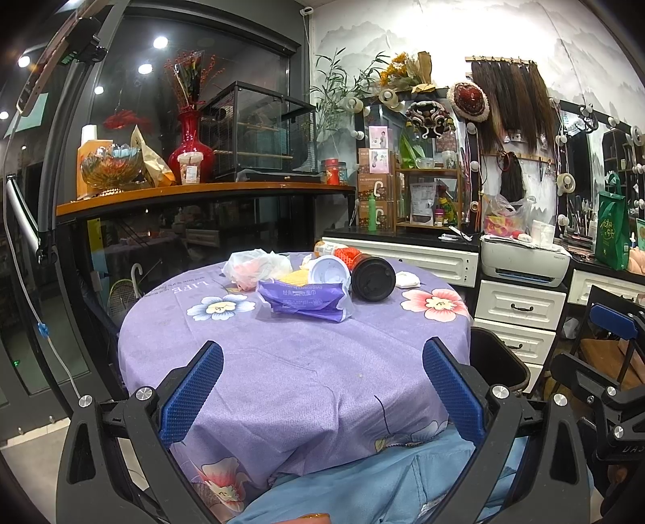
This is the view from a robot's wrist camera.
Is pixel [307, 237] nearer the camera than pixel [500, 341] is? Return JSON.

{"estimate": false}

Give me the range from the camera to the white cup at [329, 274]. (in cm) Return JSON.

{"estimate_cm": 49.4}

Need depth of the purple wrapper from the camera. (in cm) Return JSON.

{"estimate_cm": 39.7}

How far away does the worktop at [306, 387] sit from the point where this was shot? (in cm) Return JSON.

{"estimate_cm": 25.3}

Locate the dark bin with one point. Return JSON.

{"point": [498, 363]}

